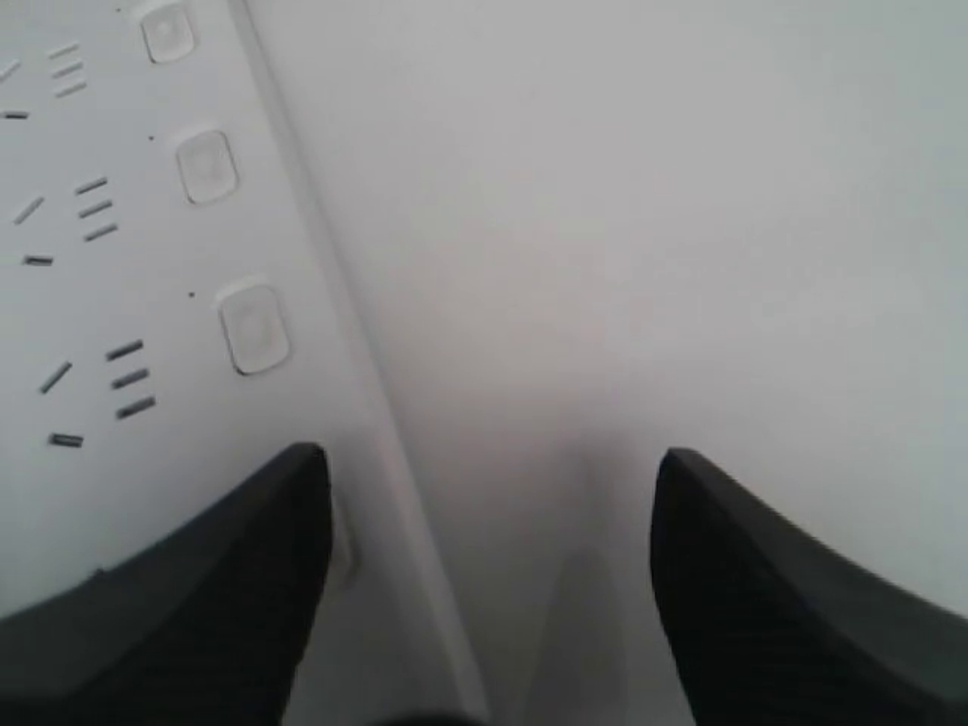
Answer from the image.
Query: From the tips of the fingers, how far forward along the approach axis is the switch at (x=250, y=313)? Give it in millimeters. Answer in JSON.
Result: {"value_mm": 35}
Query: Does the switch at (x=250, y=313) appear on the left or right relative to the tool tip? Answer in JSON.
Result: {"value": "left"}
